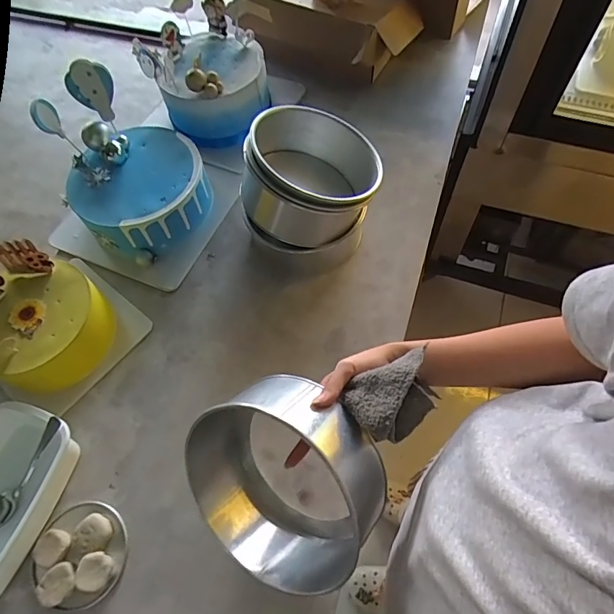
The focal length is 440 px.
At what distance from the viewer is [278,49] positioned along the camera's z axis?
89.7cm

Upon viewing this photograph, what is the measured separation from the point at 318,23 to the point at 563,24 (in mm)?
425

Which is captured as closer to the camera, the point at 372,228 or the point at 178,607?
the point at 178,607

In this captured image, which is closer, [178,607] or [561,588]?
[561,588]

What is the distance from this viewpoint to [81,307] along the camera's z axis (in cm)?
60.8

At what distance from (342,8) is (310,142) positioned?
381 mm

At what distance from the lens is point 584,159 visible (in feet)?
2.910

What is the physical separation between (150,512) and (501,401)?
1.435ft

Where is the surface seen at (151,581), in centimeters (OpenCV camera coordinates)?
(-18.4, 32.7, 52.1)

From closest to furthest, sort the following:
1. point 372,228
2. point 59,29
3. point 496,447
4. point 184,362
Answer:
1. point 496,447
2. point 184,362
3. point 372,228
4. point 59,29

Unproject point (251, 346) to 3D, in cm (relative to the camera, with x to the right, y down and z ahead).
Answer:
(-8.0, 5.7, 63.7)

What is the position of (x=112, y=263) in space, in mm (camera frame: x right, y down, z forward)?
(-323, -73, 730)

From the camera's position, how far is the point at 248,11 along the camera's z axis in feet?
2.877

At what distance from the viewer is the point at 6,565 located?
533 millimetres

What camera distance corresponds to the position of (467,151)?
0.936 meters

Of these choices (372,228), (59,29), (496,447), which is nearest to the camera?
(496,447)

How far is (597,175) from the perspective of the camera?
2.984 feet

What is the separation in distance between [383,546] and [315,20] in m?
1.178

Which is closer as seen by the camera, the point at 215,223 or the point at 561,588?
the point at 561,588

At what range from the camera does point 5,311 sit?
1.972 ft

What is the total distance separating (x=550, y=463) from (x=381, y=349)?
0.222 metres

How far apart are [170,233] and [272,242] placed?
0.192 meters

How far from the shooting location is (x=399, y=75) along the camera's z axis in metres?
0.896
